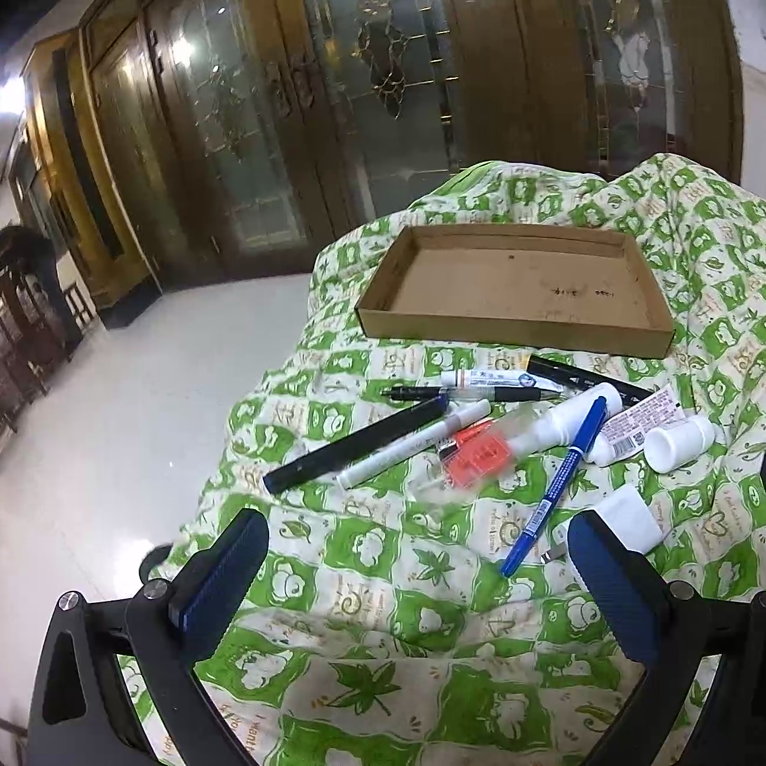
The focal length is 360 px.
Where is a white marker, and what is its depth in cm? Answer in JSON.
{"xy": [413, 445], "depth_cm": 25.6}
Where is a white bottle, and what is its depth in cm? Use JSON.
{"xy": [681, 443], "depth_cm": 20.0}
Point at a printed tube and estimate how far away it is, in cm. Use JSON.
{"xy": [631, 428], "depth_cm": 23.9}
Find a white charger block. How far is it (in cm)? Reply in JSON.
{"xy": [631, 519], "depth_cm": 18.3}
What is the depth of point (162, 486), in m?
0.95
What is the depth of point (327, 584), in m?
0.19
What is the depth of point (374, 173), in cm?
122.3
